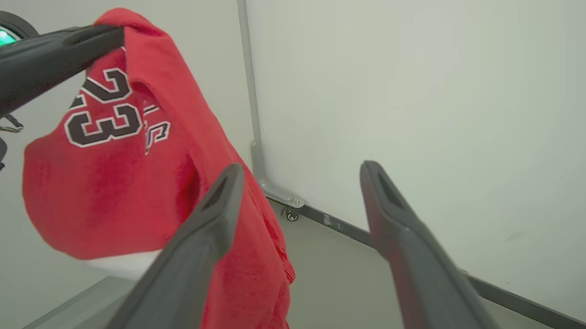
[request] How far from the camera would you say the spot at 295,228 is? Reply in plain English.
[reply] 98cm or so.
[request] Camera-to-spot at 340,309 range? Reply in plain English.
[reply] It's 70cm away.
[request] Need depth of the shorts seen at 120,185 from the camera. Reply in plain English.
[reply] Approximately 15cm.
